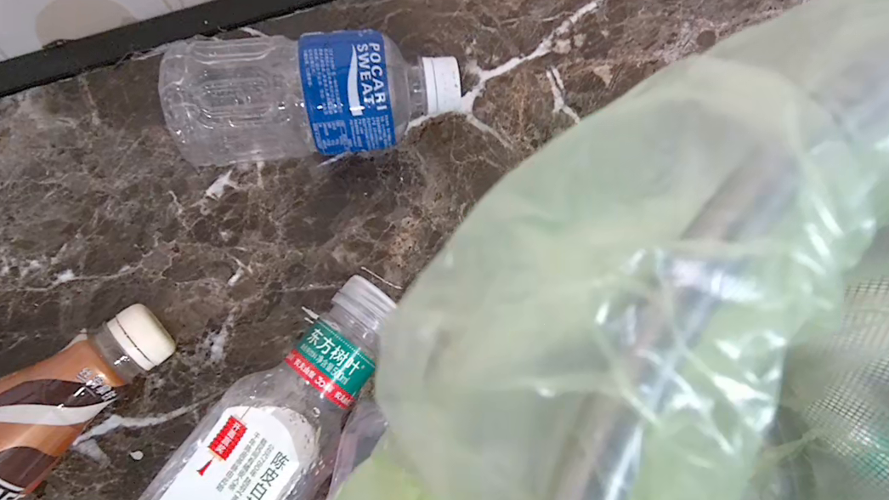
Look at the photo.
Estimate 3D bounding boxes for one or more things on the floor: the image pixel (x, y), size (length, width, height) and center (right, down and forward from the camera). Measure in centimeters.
1. clear bottle blue label: [345, 79], [5.3, 4.6, 6.5], [-5.3, -7.7, 34.9] cm

